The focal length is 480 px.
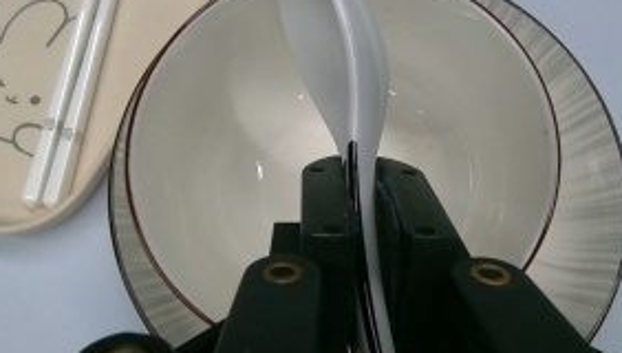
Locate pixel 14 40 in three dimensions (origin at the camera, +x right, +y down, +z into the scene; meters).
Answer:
(-0.138, -0.063, 0.224)

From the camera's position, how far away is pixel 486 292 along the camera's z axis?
6.8 cm

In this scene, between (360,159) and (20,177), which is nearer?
(360,159)

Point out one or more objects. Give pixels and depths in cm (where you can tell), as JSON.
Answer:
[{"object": "bowl", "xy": [215, 126]}, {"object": "white spoon", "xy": [336, 38], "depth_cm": 11.8}]

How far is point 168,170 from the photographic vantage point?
0.471 ft

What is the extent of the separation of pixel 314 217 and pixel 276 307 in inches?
0.94

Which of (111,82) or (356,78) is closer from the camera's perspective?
(356,78)

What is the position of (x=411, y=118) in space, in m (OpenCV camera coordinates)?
(0.040, -0.023, 0.191)

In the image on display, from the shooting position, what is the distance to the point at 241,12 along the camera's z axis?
0.147m

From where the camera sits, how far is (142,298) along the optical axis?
15.5 cm

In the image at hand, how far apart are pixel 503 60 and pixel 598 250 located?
0.075 meters

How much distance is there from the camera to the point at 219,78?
157mm

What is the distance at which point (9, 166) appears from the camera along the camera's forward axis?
0.203m

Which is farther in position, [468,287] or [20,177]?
[20,177]

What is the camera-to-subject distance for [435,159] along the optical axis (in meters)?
0.188

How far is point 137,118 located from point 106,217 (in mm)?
82

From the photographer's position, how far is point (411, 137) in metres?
0.194

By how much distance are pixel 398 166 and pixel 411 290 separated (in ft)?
0.120
